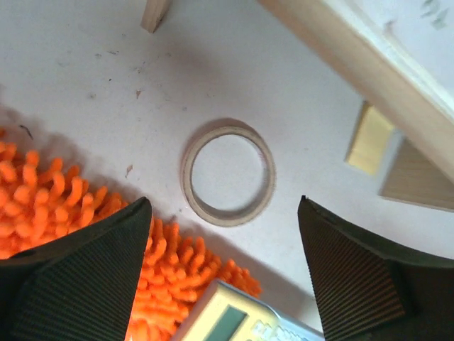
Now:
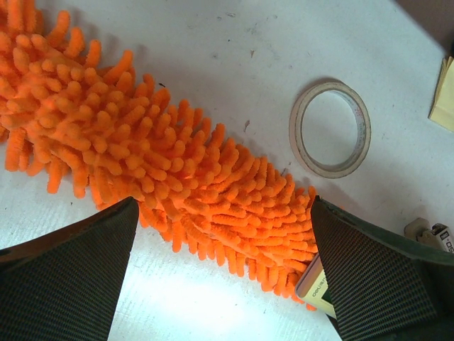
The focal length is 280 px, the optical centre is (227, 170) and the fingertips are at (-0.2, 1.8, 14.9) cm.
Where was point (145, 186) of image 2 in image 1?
out of view
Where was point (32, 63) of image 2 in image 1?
out of view
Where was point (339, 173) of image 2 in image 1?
[236, 221]
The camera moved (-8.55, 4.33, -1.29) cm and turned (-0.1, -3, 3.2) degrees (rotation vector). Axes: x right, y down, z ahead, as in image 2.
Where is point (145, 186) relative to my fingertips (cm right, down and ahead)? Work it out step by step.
Match in image 1: out of view, so can't triangulate
Depth by eye ≈ 17.1 cm
Right of the camera = (x − centre x) × depth / focal length = (145 − 227) × 17.1 / 280 = -5.0 cm
Down from the camera = (y − centre y) × depth / focal length = (186 − 170) × 17.1 / 280 = 1.0 cm
From the fingertips = (right, down, depth) − fingertips = (-5.0, 1.0, 17.1) − (-0.2, 1.8, 14.9) = (-4.8, -0.8, 2.2) cm
Between the fingers? no
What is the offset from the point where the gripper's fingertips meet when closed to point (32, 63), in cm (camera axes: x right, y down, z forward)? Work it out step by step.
Match in image 1: out of view, so can't triangulate
Depth by eye ≈ 14.8 cm
Right of the camera ≈ -10.5 cm
Down from the camera ≈ -5.7 cm
From the fingertips = (right, down, depth) − fingertips = (-10.5, -5.7, 14.8) − (-0.2, 1.8, 14.9) = (-10.3, -7.5, -0.1) cm
Between the fingers? no
